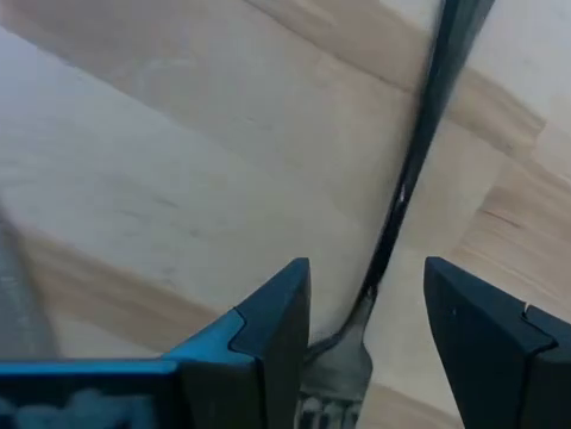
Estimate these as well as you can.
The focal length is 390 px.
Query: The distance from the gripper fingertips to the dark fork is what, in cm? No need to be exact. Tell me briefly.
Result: 5 centimetres away.
